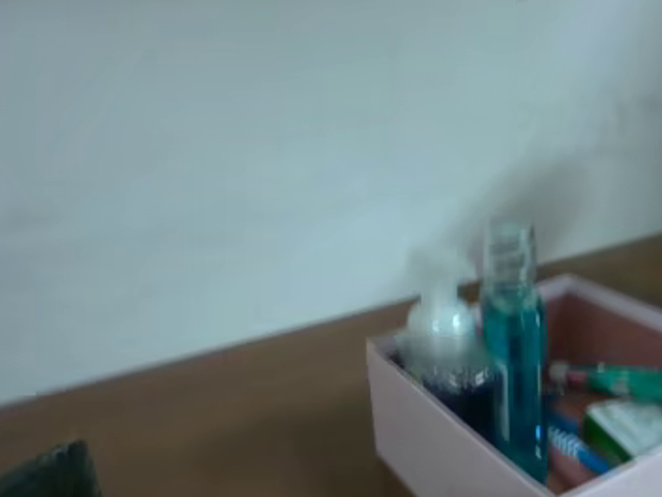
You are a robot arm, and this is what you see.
the depth at pixel (204, 164)? [mm] -> 609
the depth at pixel (657, 454)? [mm] -> 277
the depth at pixel (251, 232)? [mm] -> 641
the depth at pixel (627, 292)? [mm] -> 652
the depth at pixel (352, 441)? [mm] -> 474
the depth at pixel (384, 46)? [mm] -> 634
